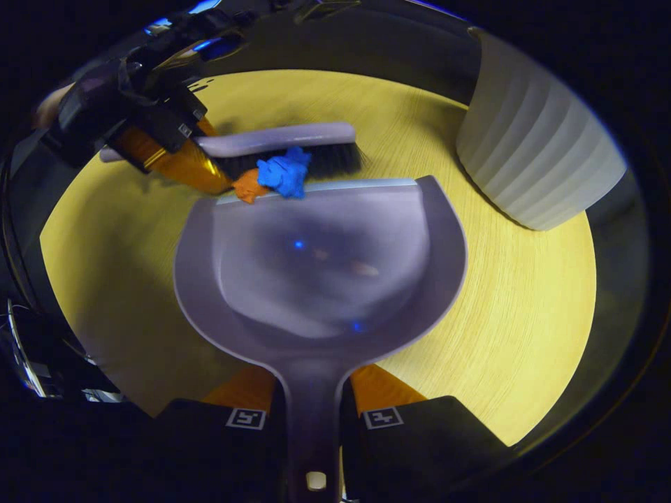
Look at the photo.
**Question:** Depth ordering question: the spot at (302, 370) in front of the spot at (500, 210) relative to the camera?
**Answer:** yes

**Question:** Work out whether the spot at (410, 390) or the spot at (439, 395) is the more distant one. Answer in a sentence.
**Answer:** That's the spot at (439, 395).

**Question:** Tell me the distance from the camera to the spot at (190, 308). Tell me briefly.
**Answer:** Around 11.9 centimeters.

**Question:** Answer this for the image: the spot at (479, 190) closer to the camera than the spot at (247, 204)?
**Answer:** no

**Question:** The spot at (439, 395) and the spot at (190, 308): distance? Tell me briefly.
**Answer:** Best guess: 20.6 centimeters.

